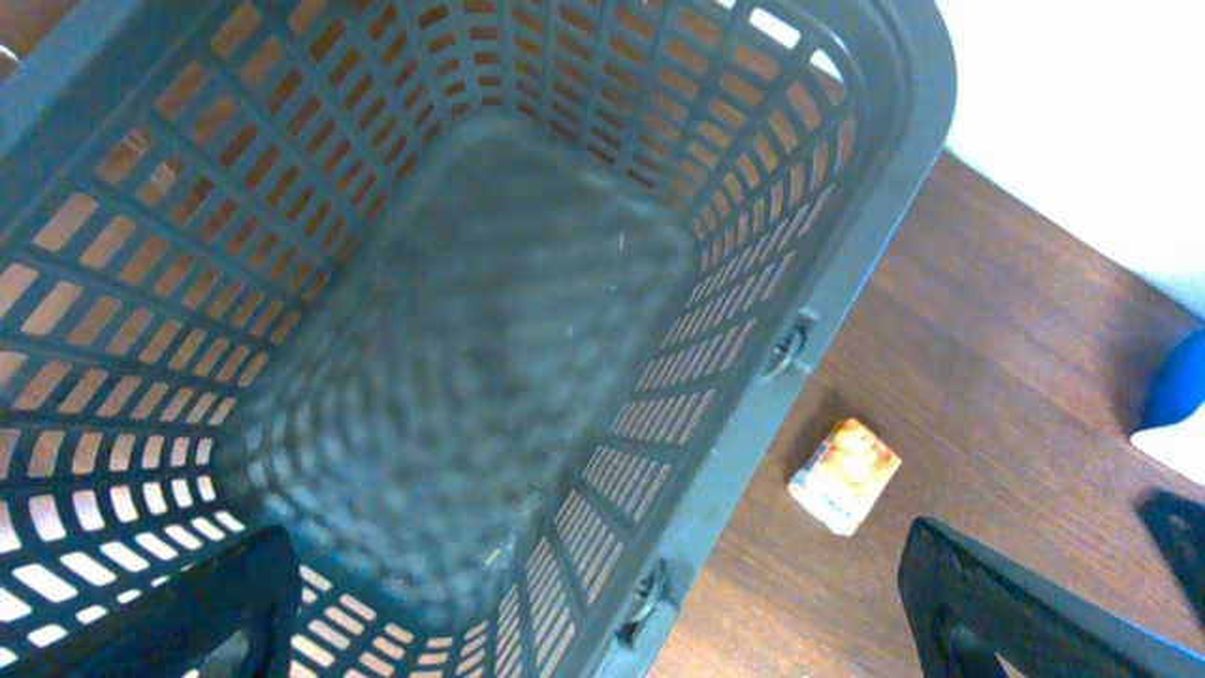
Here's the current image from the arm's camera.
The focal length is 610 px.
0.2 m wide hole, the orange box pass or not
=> Yes
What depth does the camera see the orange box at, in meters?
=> Approximately 0.472 m
